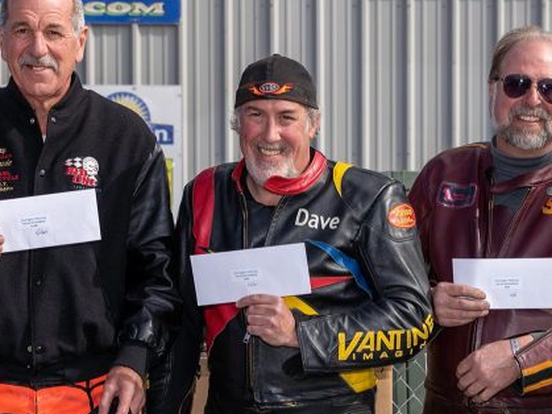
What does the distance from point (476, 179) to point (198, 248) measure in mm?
890

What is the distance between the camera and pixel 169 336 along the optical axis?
324 centimetres

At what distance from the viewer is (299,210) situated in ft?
10.4

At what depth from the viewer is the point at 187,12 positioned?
24.4 feet

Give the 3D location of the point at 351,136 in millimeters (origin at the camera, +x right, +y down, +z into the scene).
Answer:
(523, -488, 7528)

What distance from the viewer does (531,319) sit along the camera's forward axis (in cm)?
319

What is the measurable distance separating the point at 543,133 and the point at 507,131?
0.36 ft

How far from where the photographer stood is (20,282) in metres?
3.10

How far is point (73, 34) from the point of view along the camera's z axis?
3276mm

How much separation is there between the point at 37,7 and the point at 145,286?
2.85ft

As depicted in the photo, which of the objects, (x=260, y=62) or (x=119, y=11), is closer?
(x=260, y=62)

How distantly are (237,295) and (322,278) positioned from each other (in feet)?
0.82

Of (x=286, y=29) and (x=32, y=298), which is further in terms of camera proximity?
(x=286, y=29)

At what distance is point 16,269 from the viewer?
3.11 metres

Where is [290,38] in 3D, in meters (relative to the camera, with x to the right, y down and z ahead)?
(0.10, -1.15, 7.47)

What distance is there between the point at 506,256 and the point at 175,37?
4608 millimetres

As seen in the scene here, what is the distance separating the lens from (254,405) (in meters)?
3.07

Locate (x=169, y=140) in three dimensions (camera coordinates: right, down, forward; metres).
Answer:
(-0.73, -0.45, 7.40)

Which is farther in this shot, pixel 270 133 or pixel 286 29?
pixel 286 29

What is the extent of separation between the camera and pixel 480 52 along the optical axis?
7.50 metres

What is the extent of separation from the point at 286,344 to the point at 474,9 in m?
5.02
